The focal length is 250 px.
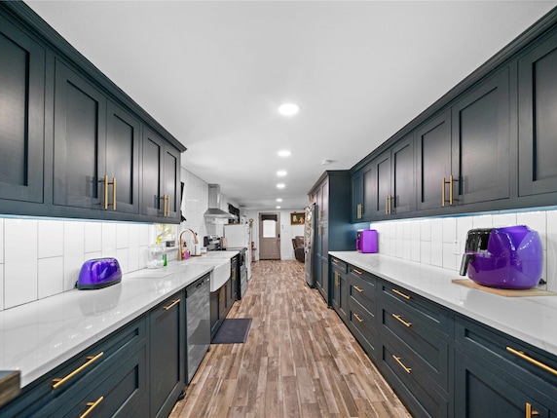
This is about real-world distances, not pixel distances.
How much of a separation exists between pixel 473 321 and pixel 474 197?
0.79 metres

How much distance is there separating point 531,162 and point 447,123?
2.46 feet

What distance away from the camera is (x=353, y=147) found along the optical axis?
310cm

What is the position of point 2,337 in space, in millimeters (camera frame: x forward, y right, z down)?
(937, -1055, 491)

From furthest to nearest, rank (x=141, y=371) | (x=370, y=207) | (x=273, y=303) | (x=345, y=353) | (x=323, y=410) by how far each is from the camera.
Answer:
1. (x=273, y=303)
2. (x=370, y=207)
3. (x=345, y=353)
4. (x=323, y=410)
5. (x=141, y=371)

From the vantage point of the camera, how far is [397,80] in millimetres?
1646

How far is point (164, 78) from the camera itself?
5.23ft

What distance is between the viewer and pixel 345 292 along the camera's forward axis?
3.46 metres

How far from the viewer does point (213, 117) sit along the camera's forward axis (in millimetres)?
2163

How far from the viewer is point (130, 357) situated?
1.28 m

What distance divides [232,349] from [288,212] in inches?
352

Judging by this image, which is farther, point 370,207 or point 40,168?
point 370,207

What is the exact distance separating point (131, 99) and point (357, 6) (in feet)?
5.30

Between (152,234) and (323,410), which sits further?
(152,234)

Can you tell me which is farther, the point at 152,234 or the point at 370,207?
the point at 370,207

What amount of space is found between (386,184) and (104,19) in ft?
9.25

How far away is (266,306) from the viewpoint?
14.6 feet

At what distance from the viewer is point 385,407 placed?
1914mm

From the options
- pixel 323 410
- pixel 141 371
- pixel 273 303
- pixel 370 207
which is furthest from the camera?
pixel 273 303

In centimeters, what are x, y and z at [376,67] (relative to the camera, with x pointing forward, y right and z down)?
(151, 58, -84)

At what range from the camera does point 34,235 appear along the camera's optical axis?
1.42 meters

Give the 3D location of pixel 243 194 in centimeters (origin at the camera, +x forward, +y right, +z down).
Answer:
(709, -98, -41)

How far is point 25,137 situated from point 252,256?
975 cm
